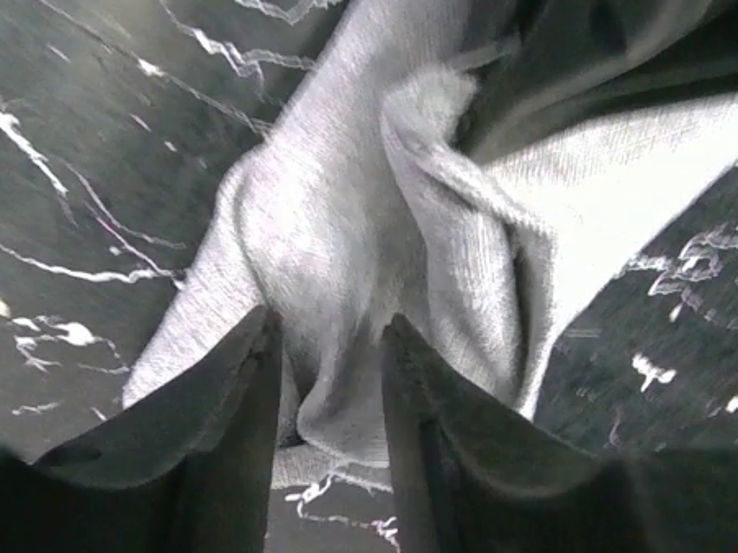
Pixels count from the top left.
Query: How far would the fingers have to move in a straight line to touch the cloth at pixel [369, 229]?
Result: Measured at the fingertips, my distance to the cloth at pixel [369, 229] is 0.9 in.
